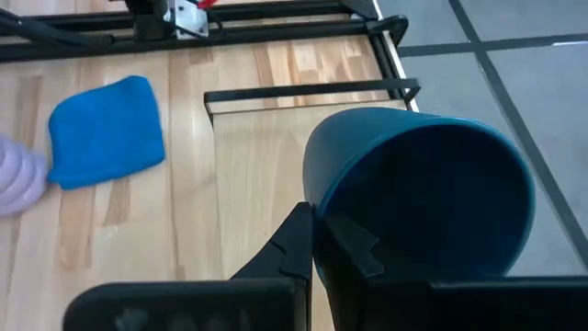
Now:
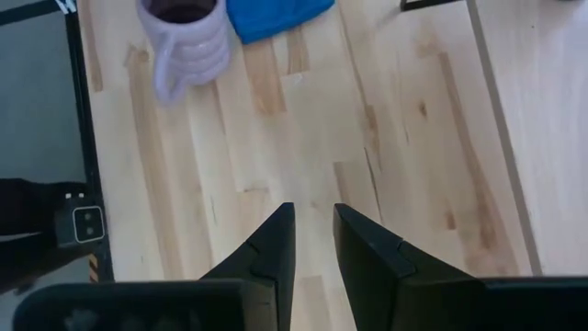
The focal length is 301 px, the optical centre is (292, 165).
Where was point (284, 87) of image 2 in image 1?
[95, 239]
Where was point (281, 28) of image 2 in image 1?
[106, 178]
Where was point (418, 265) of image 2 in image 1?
on the gripper
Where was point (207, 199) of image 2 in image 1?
out of view
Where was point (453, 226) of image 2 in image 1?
out of view
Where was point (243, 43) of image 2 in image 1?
[63, 188]
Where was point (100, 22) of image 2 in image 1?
out of view
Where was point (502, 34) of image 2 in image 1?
[237, 238]
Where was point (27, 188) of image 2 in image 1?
out of view
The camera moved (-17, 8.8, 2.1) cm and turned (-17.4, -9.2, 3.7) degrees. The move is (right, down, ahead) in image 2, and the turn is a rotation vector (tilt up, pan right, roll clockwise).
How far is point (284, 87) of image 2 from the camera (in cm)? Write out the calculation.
Match in image 1: (95, 239)
Lens distortion: small
Without the rotation = (95, 239) rotated by (17.4, 9.2, -3.7) degrees = (164, 153)
Shift in x = 164 - 284 = -120 px
Pixels from centre = 164 - 292 = -128 px
Depth = (focal length × move right - pixels from centre × move ahead) / shift = (301 × (-17) - (-128) × 2.1) / (-120) = (-5117 - (-268.8)) / (-120) = -4848.2 / (-120) = 40.4 cm
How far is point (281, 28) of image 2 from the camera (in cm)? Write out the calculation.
Match in image 1: (106, 178)
Lens distortion: small
Without the rotation = (106, 178) rotated by (17.4, 9.2, -3.7) degrees = (162, 97)
Shift in x = 162 - 281 = -119 px
Pixels from centre = 162 - 292 = -130 px
Depth = (focal length × move right - pixels from centre × move ahead) / shift = (301 × (-17) - (-130) × 2.1) / (-119) = (-5117 - (-273)) / (-119) = -4844 / (-119) = 40.7 cm
